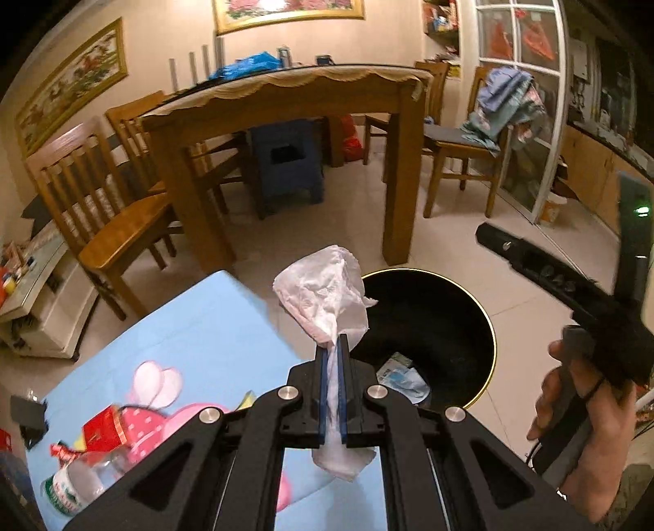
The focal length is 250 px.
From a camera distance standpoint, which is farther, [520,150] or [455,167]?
[455,167]

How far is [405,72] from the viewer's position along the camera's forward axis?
486mm

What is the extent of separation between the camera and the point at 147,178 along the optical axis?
3.006 feet

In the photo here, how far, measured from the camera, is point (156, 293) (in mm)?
1022

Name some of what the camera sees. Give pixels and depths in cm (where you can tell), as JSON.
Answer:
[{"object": "red packet", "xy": [102, 429]}, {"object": "bin", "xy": [487, 323], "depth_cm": 30.1}, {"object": "crumpled white tissue", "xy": [323, 294], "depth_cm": 12.6}, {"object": "clear plastic bottle", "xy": [82, 478]}]

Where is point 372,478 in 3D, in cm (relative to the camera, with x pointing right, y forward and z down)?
(3.9, 16.7, 17.2)

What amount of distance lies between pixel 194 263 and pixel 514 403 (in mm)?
1484

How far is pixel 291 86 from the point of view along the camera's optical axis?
490 millimetres

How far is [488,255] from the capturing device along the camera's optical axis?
1024 millimetres

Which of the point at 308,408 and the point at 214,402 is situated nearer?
the point at 308,408

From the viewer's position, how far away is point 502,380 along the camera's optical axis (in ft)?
2.057

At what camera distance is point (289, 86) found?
491 millimetres

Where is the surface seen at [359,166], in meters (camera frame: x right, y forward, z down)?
(0.250, 1.851, -0.920)

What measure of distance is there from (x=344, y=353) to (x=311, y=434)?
0.136ft

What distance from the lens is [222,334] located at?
0.294 meters

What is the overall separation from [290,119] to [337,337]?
0.656 meters

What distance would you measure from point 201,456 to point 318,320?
0.081 meters
